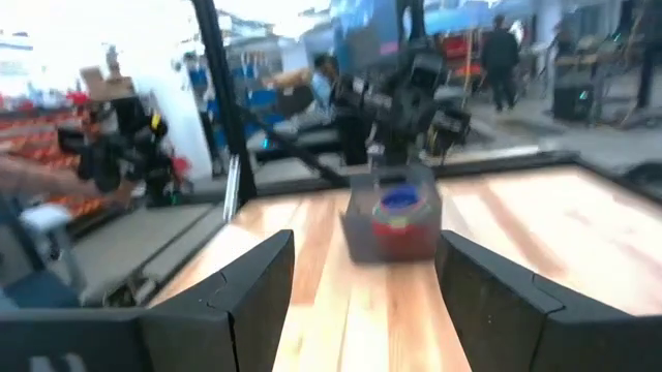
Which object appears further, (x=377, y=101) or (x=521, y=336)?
(x=377, y=101)

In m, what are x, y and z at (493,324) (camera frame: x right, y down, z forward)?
(0.035, 0.031, 0.073)

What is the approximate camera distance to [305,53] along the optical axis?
4.09 metres

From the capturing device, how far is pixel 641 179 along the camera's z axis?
21.68 inches

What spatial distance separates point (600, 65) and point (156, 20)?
5.37 m

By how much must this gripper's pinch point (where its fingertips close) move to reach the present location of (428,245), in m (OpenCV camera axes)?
(0.114, 0.061, 0.337)

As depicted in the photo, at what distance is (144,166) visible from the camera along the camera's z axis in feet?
2.71

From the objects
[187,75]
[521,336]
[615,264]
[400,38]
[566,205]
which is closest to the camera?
[521,336]

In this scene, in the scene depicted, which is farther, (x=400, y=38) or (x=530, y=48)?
(x=530, y=48)

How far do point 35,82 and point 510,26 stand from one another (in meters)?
5.54

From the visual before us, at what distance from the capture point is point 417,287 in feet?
1.32

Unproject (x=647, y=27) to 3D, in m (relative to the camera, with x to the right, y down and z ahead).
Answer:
(3.352, -1.703, 3.587)

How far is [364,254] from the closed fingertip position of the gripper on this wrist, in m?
0.38

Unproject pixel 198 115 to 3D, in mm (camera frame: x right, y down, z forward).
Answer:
(-1844, -944, 4486)

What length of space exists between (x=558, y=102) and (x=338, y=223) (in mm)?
4810

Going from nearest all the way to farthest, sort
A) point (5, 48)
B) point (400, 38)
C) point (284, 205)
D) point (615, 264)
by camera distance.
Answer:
point (615, 264) → point (284, 205) → point (400, 38) → point (5, 48)

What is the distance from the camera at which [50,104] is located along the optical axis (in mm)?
3306

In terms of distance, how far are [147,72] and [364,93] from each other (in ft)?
14.51

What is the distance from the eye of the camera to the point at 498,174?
736 millimetres

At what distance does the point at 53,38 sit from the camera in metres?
3.52

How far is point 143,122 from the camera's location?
2.594 feet

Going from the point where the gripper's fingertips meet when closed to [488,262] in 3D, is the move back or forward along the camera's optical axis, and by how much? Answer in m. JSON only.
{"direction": "back", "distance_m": 0.030}

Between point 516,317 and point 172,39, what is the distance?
4.96 m

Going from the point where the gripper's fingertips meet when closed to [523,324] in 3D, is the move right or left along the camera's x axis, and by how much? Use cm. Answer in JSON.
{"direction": "right", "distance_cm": 2.5}

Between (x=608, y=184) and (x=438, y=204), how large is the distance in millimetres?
391

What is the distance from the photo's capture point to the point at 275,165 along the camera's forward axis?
3.746 ft
